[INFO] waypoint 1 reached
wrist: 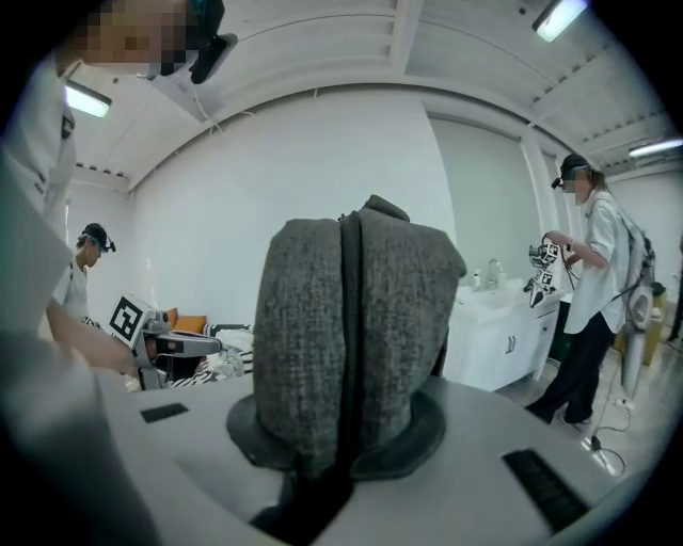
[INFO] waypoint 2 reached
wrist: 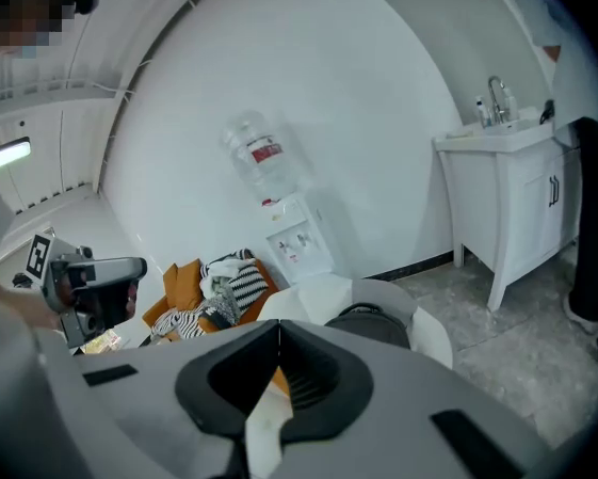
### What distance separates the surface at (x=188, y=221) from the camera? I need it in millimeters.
It's roughly 1265 millimetres from the lens.

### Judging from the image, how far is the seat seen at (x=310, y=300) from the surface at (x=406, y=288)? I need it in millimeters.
Around 768 millimetres.

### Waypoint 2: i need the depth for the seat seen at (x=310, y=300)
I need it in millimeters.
The camera is 671 millimetres from the seat seen at (x=310, y=300).

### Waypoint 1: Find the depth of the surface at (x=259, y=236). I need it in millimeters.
The depth is 1180 millimetres.

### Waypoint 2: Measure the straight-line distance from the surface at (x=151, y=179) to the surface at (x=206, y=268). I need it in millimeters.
They're about 1054 millimetres apart.

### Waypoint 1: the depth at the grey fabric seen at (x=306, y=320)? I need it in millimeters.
59 millimetres from the camera.

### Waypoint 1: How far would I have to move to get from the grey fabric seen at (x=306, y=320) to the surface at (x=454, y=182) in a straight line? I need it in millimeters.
It comes to 1789 millimetres.

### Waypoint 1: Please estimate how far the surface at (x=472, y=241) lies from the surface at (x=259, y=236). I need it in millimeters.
They're about 1857 millimetres apart.

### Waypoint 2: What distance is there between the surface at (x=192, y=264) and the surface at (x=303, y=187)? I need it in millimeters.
1280 millimetres

